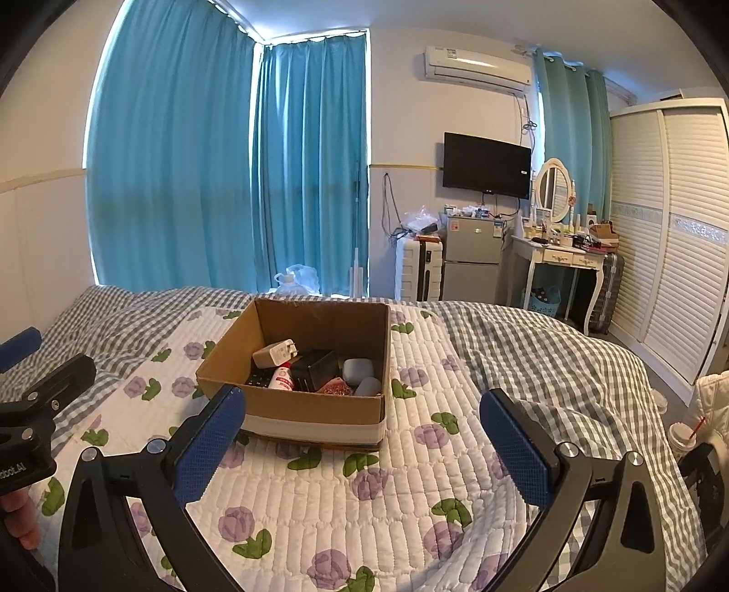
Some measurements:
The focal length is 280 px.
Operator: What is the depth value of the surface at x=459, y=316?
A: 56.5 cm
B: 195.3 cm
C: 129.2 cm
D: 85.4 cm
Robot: A
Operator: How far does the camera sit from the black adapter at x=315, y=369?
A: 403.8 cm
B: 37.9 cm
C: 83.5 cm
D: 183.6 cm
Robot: B
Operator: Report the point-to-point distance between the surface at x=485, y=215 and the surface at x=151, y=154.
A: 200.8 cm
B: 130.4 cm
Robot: A
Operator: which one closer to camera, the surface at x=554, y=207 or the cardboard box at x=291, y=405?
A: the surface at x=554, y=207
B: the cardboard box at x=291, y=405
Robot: B
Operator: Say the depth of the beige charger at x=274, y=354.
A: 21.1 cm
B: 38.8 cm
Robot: B
